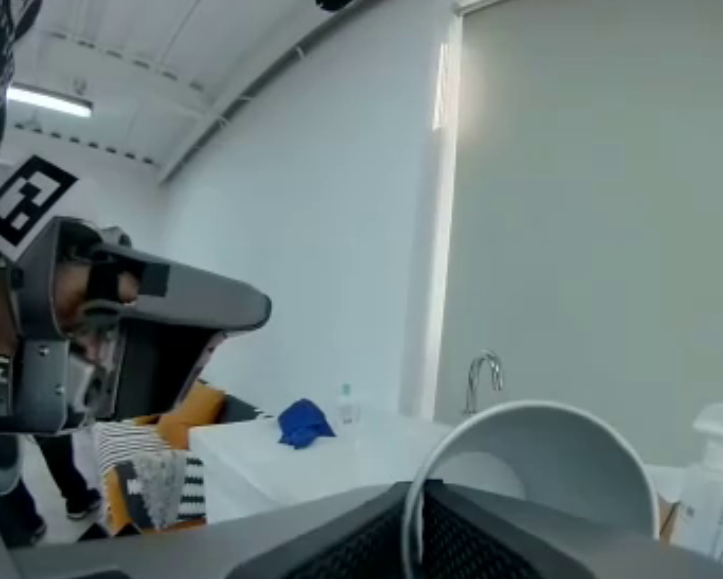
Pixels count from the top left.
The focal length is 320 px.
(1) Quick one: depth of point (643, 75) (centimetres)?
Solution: 64.9 centimetres.
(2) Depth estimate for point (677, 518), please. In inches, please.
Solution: 6.2 inches.
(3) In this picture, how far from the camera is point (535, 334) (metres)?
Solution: 0.792 metres.
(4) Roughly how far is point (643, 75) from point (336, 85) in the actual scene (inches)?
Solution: 50.4 inches.
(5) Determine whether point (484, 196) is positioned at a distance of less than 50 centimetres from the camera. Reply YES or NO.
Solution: NO.
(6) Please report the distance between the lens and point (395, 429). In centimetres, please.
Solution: 81.8 centimetres.
